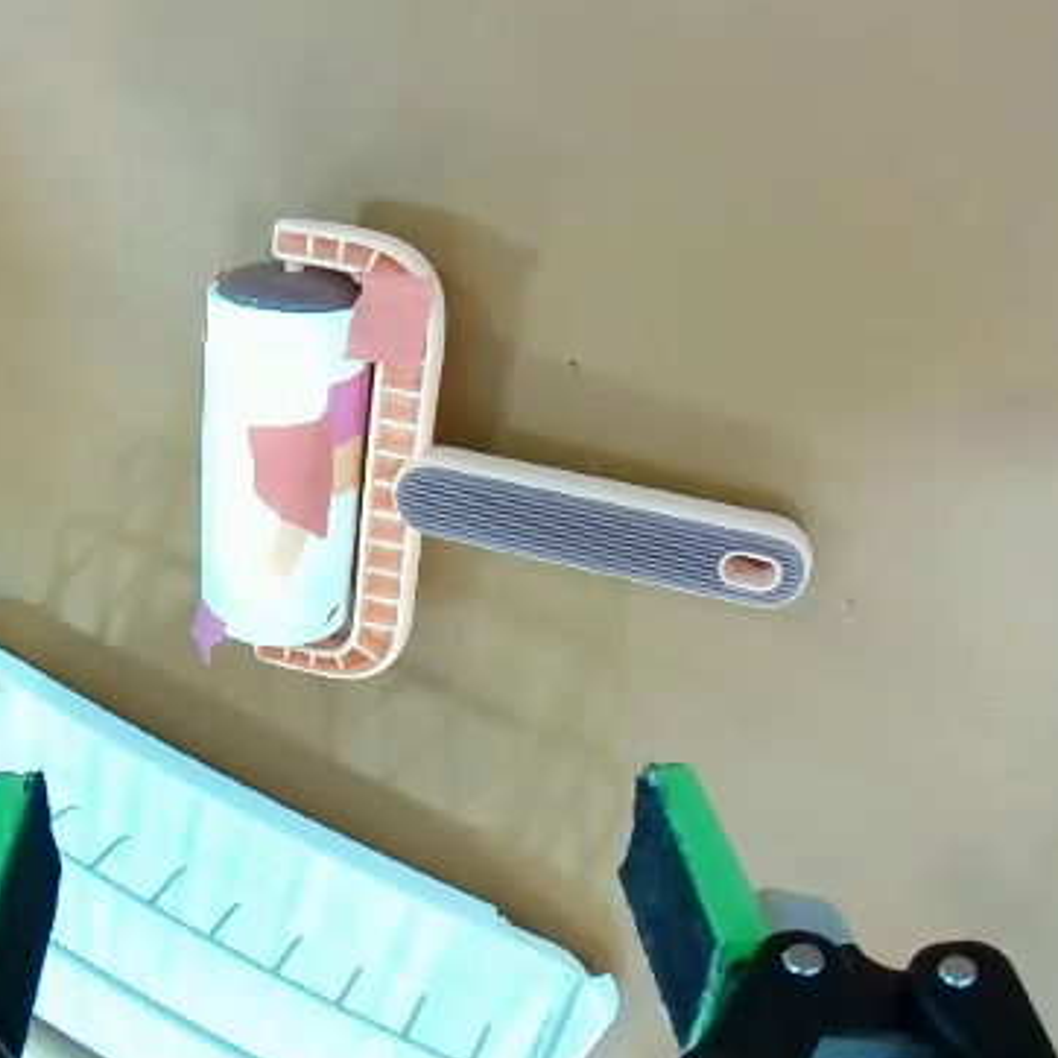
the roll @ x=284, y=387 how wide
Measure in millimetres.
43 millimetres

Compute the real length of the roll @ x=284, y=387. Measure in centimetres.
close to 10.8 centimetres

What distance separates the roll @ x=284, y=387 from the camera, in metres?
It's roughly 0.265 metres from the lens.

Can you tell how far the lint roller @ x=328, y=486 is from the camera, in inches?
Its depth is about 11.2 inches.

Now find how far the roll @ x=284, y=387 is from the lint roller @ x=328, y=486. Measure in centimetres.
I'd say 3.3 centimetres.

